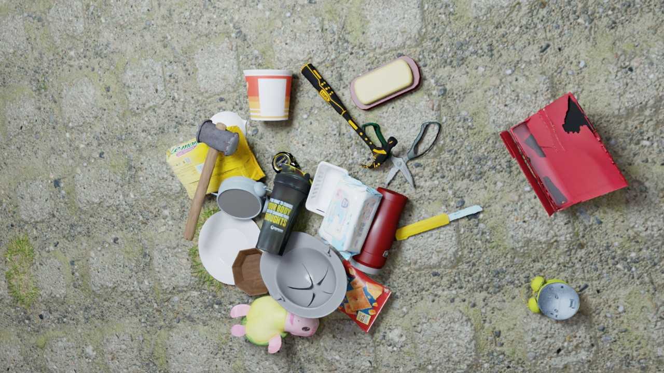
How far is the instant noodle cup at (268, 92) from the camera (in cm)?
120.4
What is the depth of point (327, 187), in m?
1.173
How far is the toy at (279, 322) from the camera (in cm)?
124.5
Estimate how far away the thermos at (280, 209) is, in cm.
119.3
